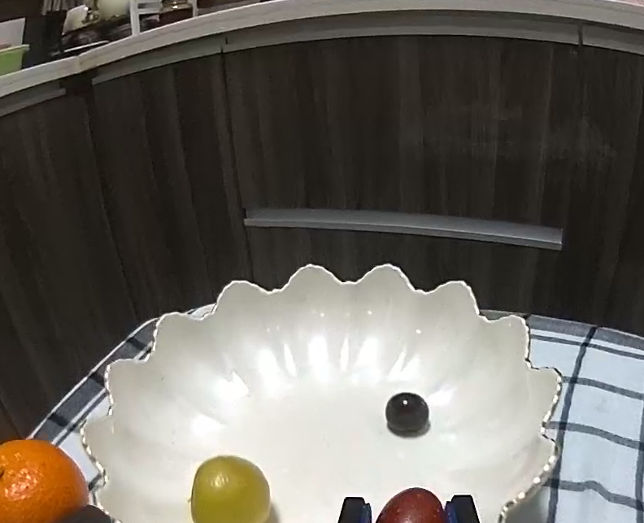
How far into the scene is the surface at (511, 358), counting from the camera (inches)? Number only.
11.9

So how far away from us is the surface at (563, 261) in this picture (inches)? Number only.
30.3

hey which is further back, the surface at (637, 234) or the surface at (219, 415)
surface at (637, 234)

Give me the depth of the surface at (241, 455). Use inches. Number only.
12.4

